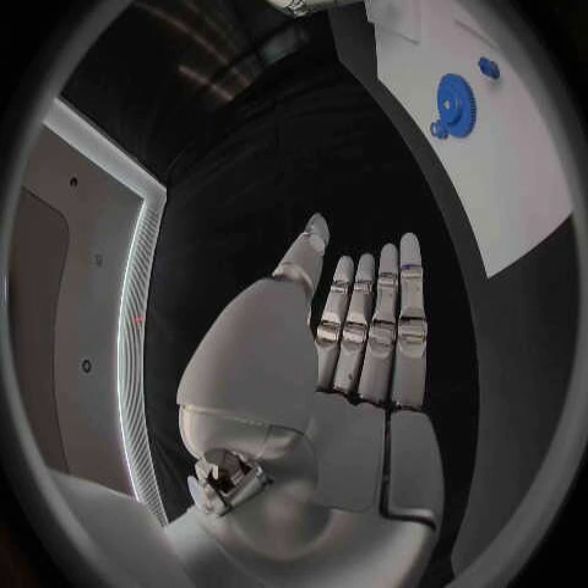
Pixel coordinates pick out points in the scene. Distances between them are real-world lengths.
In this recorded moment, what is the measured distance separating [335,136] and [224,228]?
0.685m

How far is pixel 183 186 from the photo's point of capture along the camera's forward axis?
113.6 cm

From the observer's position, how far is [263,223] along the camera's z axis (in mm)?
723

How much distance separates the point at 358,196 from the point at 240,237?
55.1 centimetres

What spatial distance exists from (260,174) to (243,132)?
47.7 cm

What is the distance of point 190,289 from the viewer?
844 mm

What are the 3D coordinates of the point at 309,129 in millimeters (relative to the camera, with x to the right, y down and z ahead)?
(70, -719, 730)

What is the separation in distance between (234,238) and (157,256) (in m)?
0.930

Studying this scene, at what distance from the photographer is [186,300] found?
0.843 m

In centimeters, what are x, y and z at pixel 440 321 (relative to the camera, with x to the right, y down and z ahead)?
(46.4, 7.0, 41.2)

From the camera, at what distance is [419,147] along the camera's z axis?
0.607ft

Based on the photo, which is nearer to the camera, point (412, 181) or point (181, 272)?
point (412, 181)

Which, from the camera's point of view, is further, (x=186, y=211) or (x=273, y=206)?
(x=186, y=211)

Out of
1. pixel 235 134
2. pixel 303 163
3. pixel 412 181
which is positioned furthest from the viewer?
pixel 235 134

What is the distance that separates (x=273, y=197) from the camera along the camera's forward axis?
2.390 ft

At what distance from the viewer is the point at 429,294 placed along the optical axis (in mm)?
440

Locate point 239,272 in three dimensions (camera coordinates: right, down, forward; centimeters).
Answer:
(-26.0, -8.1, 72.8)

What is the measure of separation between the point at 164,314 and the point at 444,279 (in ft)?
4.888

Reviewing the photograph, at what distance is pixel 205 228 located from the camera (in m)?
0.885

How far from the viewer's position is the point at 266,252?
0.690 metres

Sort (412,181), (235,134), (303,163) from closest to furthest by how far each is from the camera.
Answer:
(412,181)
(303,163)
(235,134)

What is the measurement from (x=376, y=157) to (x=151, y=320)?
166.3 centimetres

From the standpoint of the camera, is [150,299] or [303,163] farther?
[150,299]
